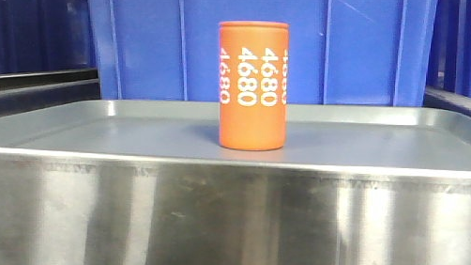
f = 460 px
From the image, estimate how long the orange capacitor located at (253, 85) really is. 8.1 cm.
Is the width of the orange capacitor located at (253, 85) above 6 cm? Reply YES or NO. NO.
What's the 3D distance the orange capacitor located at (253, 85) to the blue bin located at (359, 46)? 18.9 cm.
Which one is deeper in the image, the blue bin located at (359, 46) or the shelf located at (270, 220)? The blue bin.
